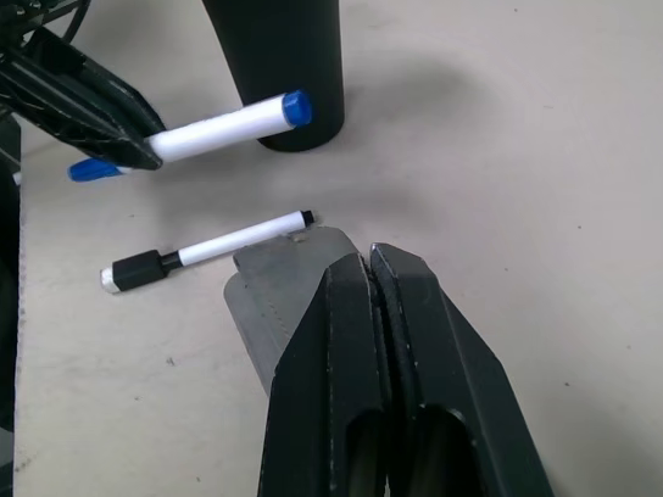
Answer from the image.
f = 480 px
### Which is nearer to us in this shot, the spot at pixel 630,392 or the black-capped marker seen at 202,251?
spot at pixel 630,392

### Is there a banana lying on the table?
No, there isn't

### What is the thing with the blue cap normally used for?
It is a marker, normally used for writing or drawing.

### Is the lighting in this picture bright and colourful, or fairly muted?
Fairly muted, with soft shadows

